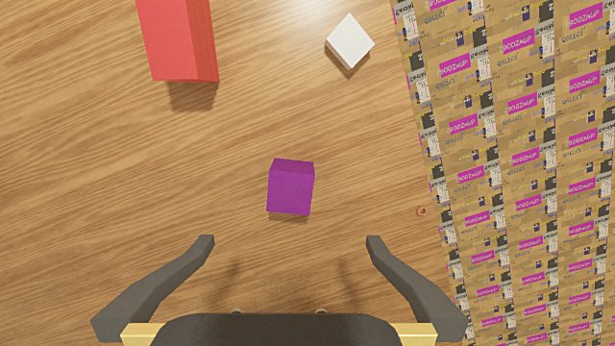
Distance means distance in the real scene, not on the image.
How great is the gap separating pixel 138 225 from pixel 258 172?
19.4 centimetres

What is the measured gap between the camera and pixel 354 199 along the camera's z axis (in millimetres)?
326

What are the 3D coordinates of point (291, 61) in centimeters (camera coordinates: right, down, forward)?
(-1.8, -12.8, 26.9)

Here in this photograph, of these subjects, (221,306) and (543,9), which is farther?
(543,9)

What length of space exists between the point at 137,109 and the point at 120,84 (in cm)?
3.2

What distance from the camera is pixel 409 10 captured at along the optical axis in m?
0.98

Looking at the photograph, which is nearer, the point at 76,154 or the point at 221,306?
the point at 76,154

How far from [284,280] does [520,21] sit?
4.616 feet

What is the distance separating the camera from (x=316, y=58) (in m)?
0.27

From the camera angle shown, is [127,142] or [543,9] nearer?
[127,142]

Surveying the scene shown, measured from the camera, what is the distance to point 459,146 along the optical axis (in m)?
1.18

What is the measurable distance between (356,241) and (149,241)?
0.31 metres

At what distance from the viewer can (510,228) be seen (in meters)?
1.34

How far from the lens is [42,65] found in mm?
266

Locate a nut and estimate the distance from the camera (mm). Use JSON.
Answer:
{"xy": [420, 208], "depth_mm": 325}

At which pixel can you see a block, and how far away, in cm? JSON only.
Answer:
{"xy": [290, 186], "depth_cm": 26.4}

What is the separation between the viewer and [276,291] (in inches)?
14.89

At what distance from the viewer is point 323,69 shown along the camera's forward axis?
272mm

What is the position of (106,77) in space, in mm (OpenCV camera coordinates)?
(-235, -112, 271)
